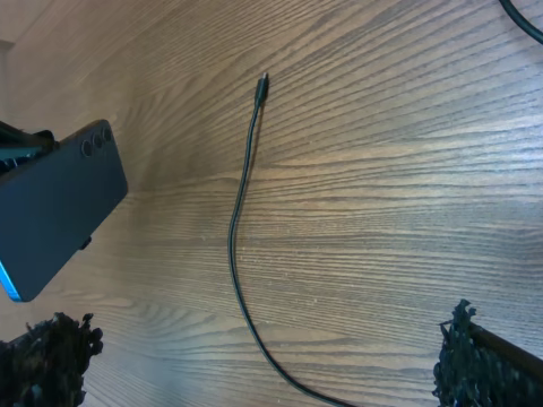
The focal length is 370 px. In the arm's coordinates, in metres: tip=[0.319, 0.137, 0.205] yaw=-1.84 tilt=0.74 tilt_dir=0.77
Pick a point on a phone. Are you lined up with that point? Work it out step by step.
Phone: at (36, 213)
Spot straight below the gripper: (455, 231)
Offset right in the image ≈ -0.207 m
Offset up in the image ≈ 0.016 m
Image right, in the arm's axes = (cos(yaw), sin(yaw)) = (cos(-1.84), sin(-1.84)) = (-0.266, -0.964)
Image up, in the arm's axes = (-sin(yaw), cos(yaw)) = (0.964, -0.266)
Move = offset right × image right + offset up × image up = -0.207 × (-0.266, -0.964) + 0.016 × (0.964, -0.266) = (0.070, 0.195) m
Goal = tip + move = (0.319, 0.137) + (0.070, 0.195) = (0.389, 0.332) m
Length of the move = √(0.070² + 0.195²) = 0.207 m
Lined up (within 0.02 m)? 0.207 ≥ 0.02, so no
